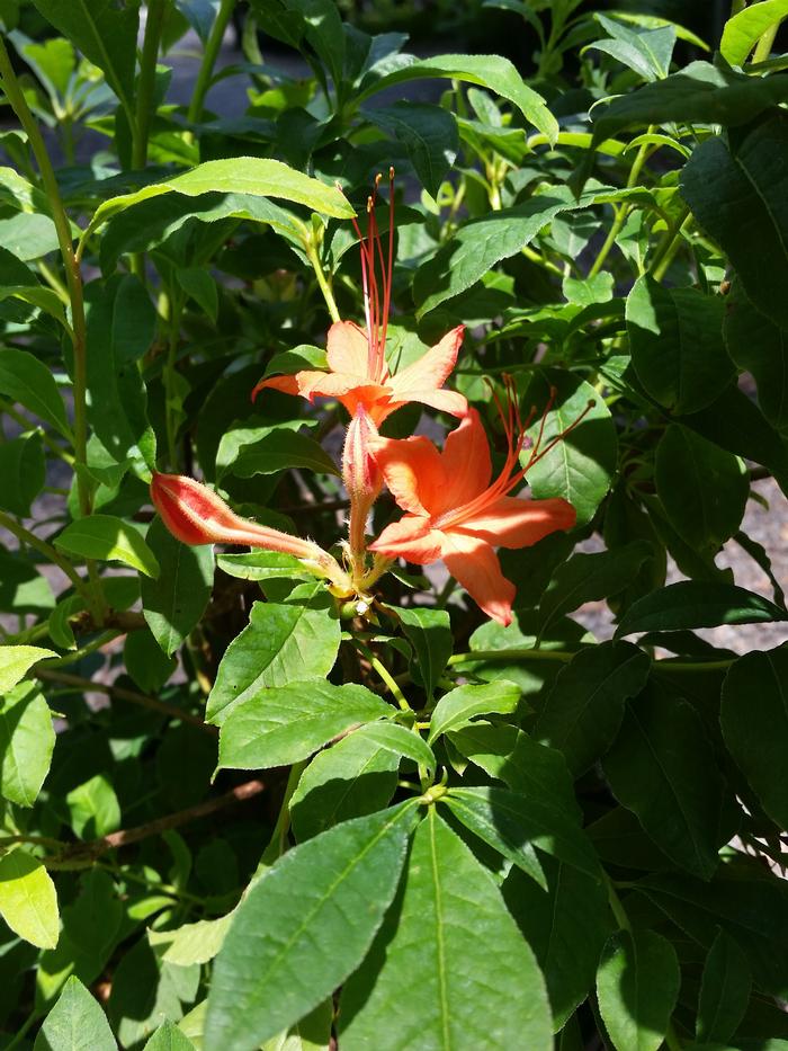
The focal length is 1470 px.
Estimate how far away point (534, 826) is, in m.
0.292
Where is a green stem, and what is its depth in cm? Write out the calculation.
Position in the image: (572, 652)
Edge pixels: (450, 657), (732, 664)
Apparent span = √((732 - 450)² + (664 - 657)²) = 282 px
True span ≈ 7.1 cm
Distance = focal length × true span / apparent span = 1470 × 7.1 / 282 = 37.0 cm
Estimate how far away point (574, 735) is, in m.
0.344
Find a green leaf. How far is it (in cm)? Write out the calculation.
Position in the image: (236, 184)
Edge pixels: (97, 208), (333, 186)
Apparent span = √((333 - 97)² + (208 - 186)²) = 237 px
True span ≈ 5.0 cm
Distance = focal length × true span / apparent span = 1470 × 5.0 / 237 = 31.0 cm
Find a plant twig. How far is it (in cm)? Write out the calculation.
Position in the image: (155, 825)
Edge pixels: (47, 865), (263, 786)
Apparent span = √((263 - 47)² + (865 - 786)²) = 230 px
True span ≈ 6.6 cm
Distance = focal length × true span / apparent span = 1470 × 6.6 / 230 = 42.2 cm
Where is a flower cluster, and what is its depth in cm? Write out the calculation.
Position in the image: (405, 464)
Edge pixels: (253, 393), (567, 528)
Apparent span = √((567 - 253)² + (528 - 393)²) = 342 px
True span ≈ 8.0 cm
Distance = focal length × true span / apparent span = 1470 × 8.0 / 342 = 34.4 cm
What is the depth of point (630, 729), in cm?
35.5
